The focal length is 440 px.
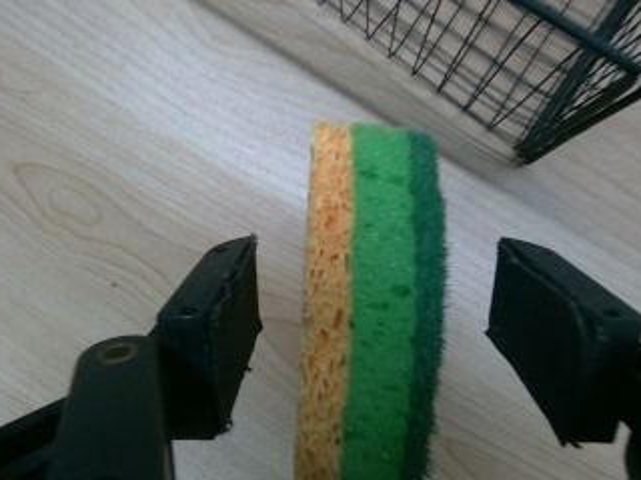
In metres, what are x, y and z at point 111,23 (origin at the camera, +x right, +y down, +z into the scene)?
(-0.094, -0.098, 0.198)

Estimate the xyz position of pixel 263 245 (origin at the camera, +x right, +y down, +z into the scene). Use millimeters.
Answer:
(-24, 2, 185)

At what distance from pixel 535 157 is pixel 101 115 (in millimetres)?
184

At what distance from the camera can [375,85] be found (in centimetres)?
18.8

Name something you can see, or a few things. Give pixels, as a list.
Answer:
- sponge [375, 301]

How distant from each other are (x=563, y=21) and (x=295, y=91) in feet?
0.373

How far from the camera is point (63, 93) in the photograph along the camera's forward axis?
0.196 m

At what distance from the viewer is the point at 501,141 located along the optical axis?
182mm

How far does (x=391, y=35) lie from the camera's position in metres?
0.185

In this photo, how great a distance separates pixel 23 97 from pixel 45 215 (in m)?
0.055

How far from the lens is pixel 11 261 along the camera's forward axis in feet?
0.625

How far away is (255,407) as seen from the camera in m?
0.178

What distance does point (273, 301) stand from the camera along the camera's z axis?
0.597ft

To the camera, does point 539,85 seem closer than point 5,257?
Yes

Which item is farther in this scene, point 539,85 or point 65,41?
point 65,41

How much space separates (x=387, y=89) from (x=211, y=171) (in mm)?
84

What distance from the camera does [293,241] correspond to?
0.184 metres
